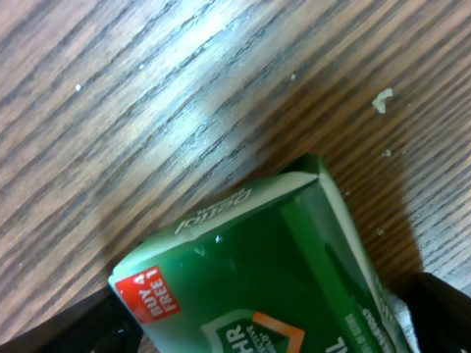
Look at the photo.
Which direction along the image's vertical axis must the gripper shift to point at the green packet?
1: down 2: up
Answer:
2
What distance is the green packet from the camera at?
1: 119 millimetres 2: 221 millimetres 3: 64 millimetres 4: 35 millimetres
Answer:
3
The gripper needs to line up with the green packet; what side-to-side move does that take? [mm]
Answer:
left by 5 millimetres
